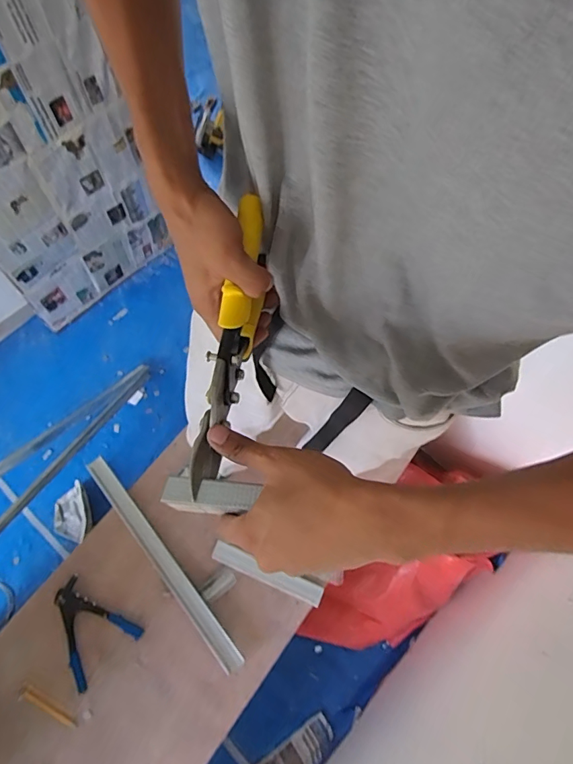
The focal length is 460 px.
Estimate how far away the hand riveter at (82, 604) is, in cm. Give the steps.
Edge pixels: (72, 575), (137, 640)
Real size ≈ 23.4 cm
Size in pixels = √((137 - 72)² + (640 - 575)²) = 92 px
Distance from the camera = focal length × real size / size in pixels = 460 × 23.4 / 92 = 117.0 cm
